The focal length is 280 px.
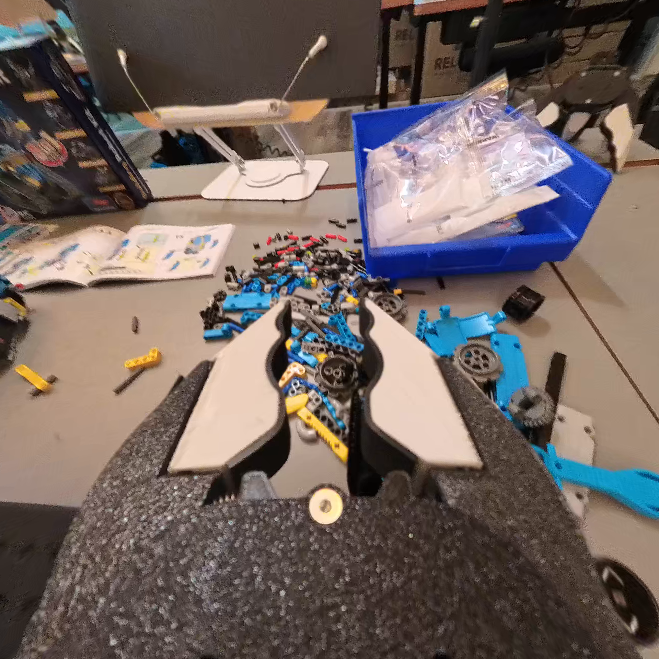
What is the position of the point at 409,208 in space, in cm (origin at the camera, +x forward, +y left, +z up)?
(30.0, -8.7, 13.2)

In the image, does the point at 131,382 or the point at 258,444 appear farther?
the point at 131,382

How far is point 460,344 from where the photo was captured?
0.808 ft

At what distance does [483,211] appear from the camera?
28.0cm

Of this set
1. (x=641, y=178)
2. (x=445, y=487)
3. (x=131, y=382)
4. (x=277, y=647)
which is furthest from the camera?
(x=641, y=178)

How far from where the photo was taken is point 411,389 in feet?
0.27

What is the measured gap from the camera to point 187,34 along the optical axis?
367 millimetres

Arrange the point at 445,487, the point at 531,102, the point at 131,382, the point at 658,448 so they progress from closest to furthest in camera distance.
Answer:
1. the point at 445,487
2. the point at 658,448
3. the point at 131,382
4. the point at 531,102

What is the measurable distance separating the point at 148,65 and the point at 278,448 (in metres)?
0.58

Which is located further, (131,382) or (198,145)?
(198,145)

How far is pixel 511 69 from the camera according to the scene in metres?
1.74

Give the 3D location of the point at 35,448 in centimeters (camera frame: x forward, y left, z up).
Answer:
(24.2, 25.8, -10.5)

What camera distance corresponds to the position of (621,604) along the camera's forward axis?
148 millimetres

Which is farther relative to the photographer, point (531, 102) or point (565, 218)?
point (531, 102)

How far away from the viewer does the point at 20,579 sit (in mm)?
167

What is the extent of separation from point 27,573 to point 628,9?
229.8 cm

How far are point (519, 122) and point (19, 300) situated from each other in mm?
647

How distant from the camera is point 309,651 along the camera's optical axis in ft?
0.12

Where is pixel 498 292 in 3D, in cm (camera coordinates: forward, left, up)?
(30.1, -18.4, 4.0)

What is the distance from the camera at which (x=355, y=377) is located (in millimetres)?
240

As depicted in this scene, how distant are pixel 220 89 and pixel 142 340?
360 mm

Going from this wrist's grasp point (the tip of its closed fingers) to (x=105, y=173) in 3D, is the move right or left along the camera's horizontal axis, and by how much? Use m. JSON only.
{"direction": "left", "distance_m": 0.383}

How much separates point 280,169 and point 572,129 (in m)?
0.53

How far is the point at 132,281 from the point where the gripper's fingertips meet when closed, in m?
0.36

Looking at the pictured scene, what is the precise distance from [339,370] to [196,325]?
0.598 feet

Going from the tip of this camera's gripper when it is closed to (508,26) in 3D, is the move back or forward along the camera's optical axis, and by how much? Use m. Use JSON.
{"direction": "forward", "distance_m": 1.181}

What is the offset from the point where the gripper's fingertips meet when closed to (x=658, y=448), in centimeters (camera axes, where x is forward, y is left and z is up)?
(4.0, -23.0, -9.8)
